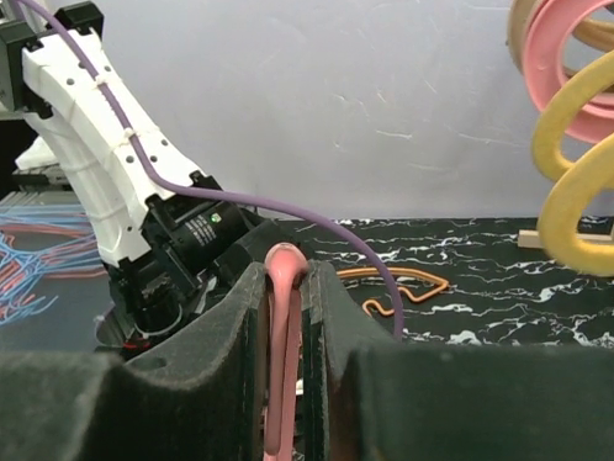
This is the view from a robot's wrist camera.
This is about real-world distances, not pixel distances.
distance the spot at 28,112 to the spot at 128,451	52.2 centimetres
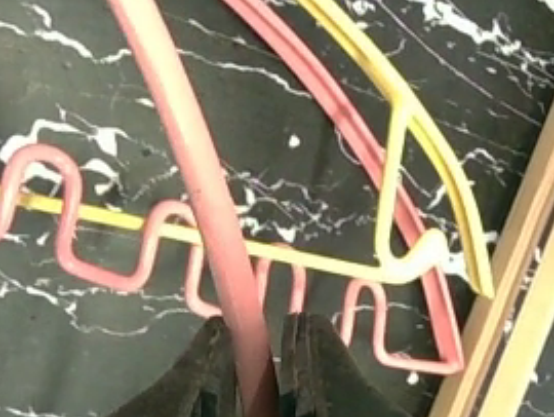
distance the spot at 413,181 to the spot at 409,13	7.0 centimetres
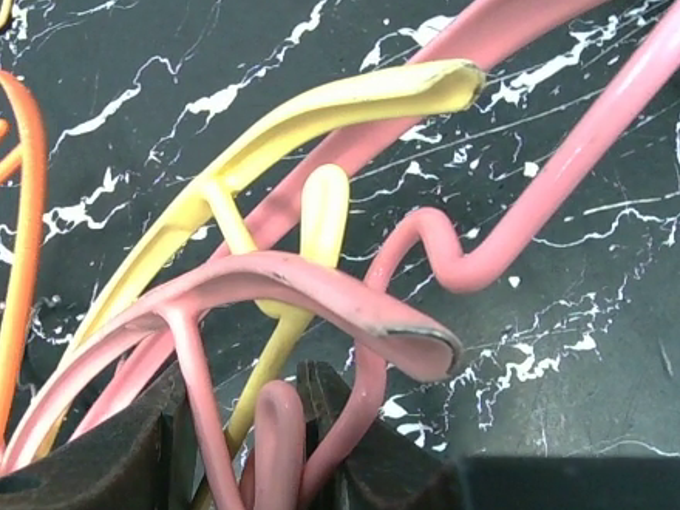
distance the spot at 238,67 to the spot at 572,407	22.2 centimetres
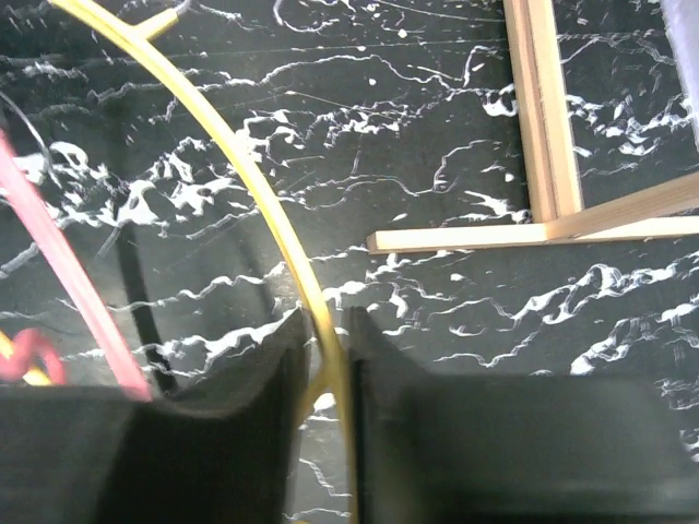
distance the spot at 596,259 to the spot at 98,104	37.5 centimetres
